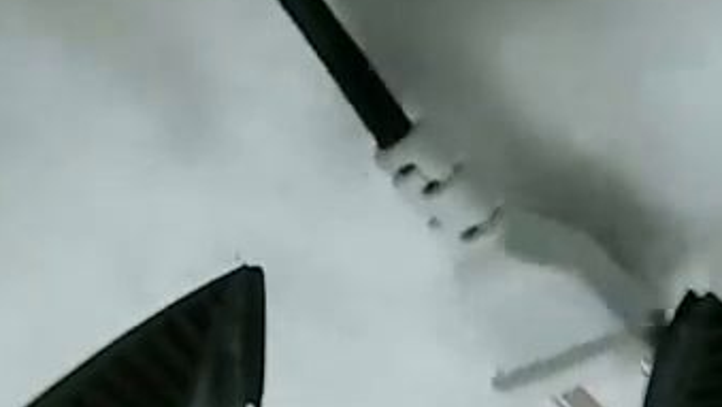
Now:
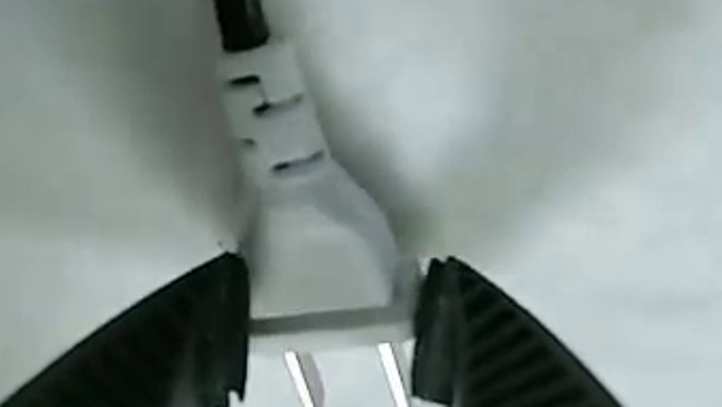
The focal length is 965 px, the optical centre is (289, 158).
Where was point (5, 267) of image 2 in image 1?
out of view
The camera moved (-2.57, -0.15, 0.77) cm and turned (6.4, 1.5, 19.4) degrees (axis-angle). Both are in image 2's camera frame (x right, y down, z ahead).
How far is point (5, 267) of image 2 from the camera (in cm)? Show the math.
In image 1: out of view, so can't triangulate
Estimated depth: about 13.3 cm
